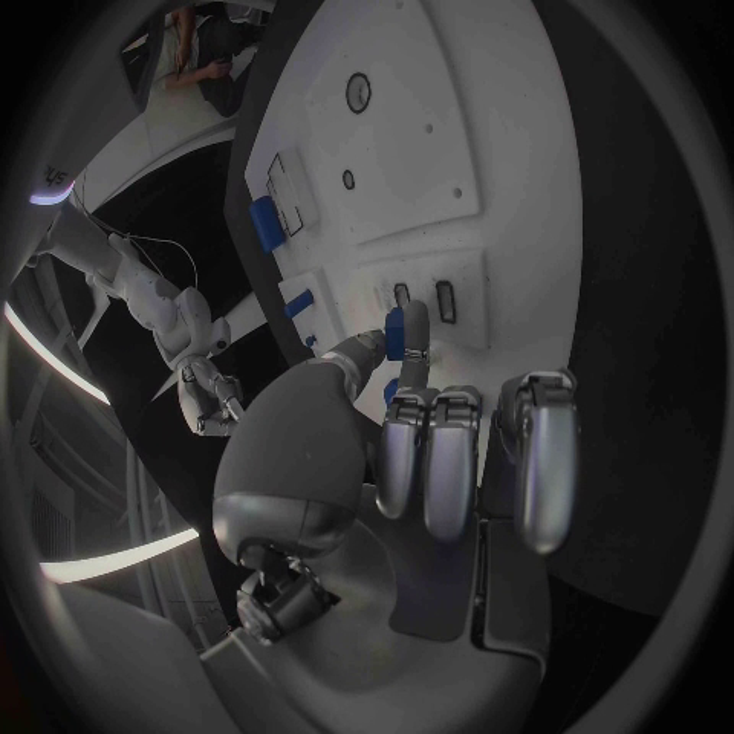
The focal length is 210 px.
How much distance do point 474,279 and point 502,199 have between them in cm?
3.8

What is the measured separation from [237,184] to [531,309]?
515 millimetres

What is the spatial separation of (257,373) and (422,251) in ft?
5.956

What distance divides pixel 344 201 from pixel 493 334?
136 millimetres

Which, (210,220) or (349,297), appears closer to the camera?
(349,297)

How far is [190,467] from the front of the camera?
125.4 centimetres

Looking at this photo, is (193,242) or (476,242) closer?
(476,242)

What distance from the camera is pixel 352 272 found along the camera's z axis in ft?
0.611

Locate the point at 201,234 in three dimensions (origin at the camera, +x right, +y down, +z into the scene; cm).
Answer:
(-124.1, -78.6, 111.1)

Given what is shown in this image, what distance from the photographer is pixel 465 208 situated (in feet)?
0.290

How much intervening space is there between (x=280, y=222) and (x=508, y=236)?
10.85 inches

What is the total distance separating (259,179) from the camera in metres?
0.238

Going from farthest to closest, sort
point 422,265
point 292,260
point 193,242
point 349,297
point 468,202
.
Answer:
1. point 193,242
2. point 292,260
3. point 349,297
4. point 422,265
5. point 468,202

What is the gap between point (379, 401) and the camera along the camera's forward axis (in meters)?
0.302

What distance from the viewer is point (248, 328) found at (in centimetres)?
155.5

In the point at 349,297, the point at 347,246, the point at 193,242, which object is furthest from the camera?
the point at 193,242

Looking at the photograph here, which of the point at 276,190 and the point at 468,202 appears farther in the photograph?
the point at 276,190

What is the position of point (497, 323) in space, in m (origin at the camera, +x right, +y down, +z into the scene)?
(0.079, -0.023, 0.116)

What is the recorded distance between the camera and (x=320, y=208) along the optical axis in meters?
0.184

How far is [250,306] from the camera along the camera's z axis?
59.89 inches

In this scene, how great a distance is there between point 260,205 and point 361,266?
7.04 inches

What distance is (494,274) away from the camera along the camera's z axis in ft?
0.336

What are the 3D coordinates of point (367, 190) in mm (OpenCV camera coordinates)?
(-2, -99, 125)
